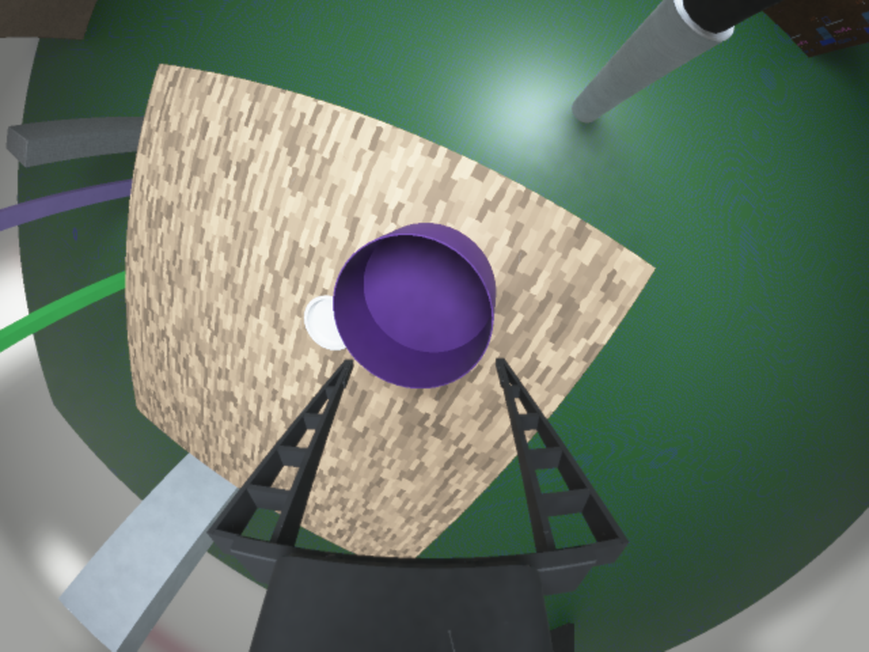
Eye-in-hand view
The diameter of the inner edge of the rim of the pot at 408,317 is 172 millimetres.
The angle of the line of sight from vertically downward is 26°.
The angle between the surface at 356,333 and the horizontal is 90°.
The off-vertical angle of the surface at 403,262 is 90°.
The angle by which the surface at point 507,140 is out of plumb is 90°.
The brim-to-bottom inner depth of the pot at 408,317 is 88 millimetres.
